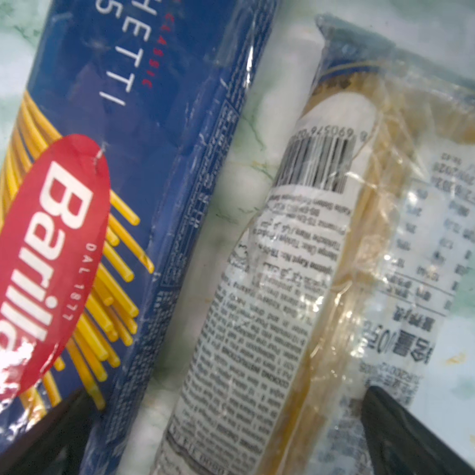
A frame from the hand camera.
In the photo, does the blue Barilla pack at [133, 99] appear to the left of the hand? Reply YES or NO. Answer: YES
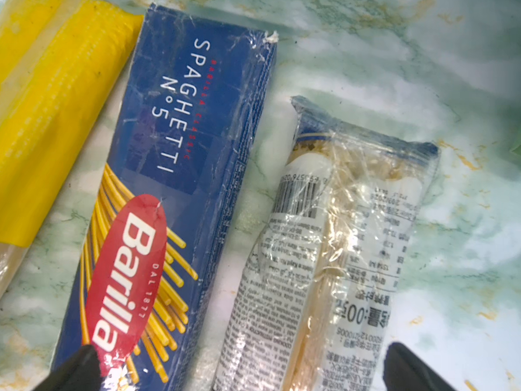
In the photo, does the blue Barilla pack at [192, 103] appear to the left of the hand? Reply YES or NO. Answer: YES
